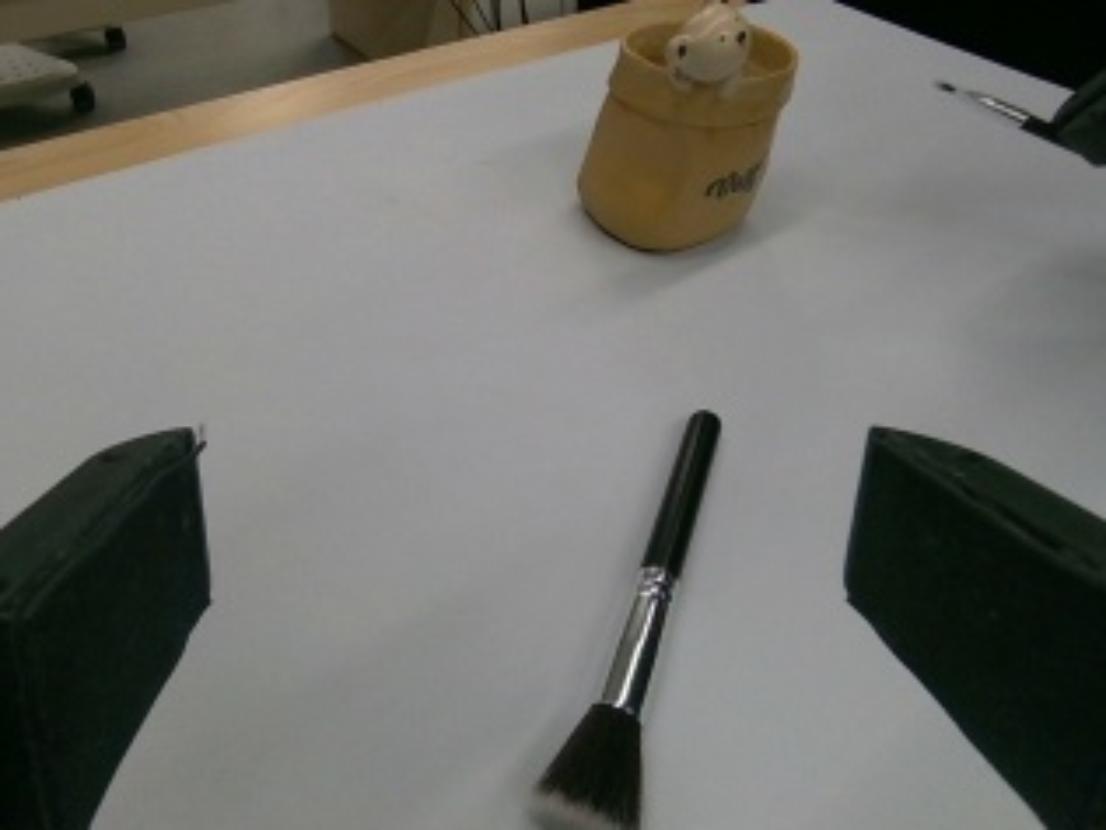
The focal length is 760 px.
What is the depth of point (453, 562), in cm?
23.0
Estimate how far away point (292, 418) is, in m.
0.27
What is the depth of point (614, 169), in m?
0.33
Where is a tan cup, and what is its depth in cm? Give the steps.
Position in the image: (680, 141)
Edge pixels: (605, 107), (765, 159)
Apparent size = sqrt((765 - 605)^2 + (159 - 107)^2) = 168 px
Actual size: about 7.2 cm
Distance = focal length * actual size / apparent size = 760 * 7.2 / 168 = 32.6 cm
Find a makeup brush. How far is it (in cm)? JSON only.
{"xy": [589, 789], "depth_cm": 17.2}
